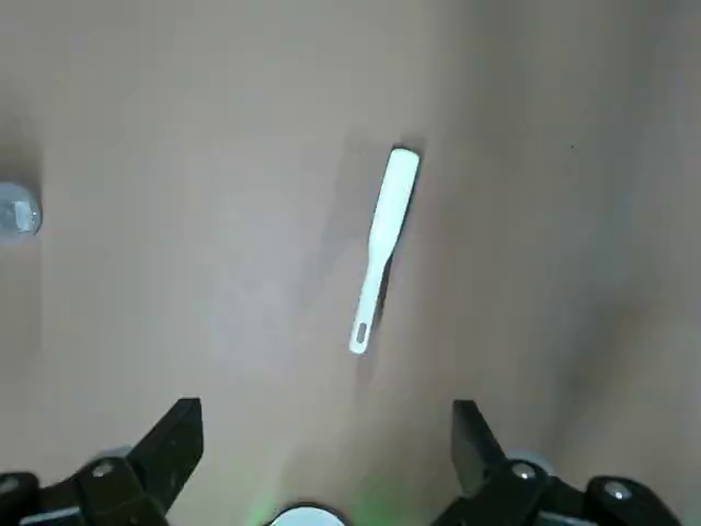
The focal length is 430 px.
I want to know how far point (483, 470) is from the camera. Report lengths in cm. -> About 10.7 cm
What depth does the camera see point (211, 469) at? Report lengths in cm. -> About 69.9 cm
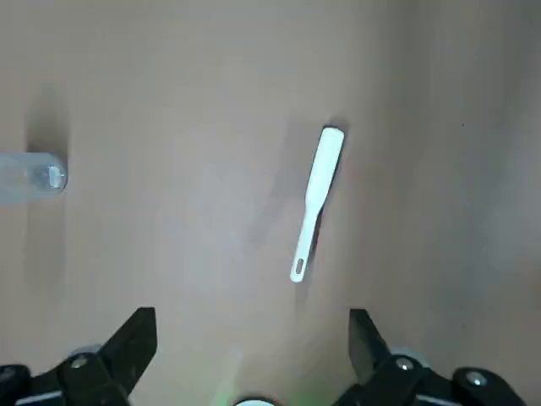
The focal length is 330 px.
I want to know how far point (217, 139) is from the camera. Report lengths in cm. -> About 62.6 cm
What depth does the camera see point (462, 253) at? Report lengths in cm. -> About 63.1 cm
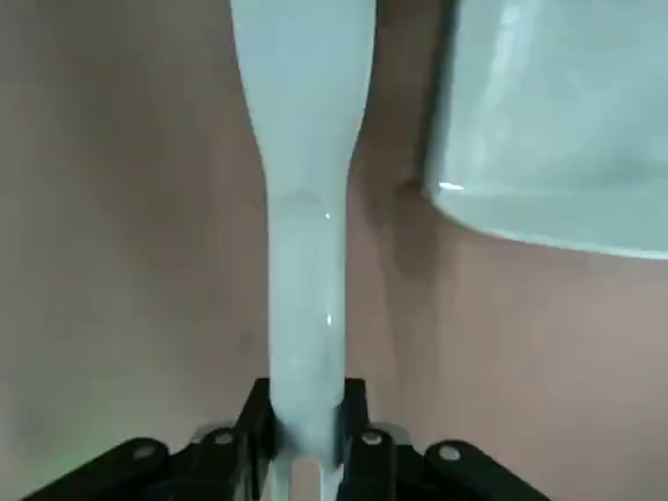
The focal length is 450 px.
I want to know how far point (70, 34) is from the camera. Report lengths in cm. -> About 17.5 cm
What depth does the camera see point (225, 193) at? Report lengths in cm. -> About 20.2 cm
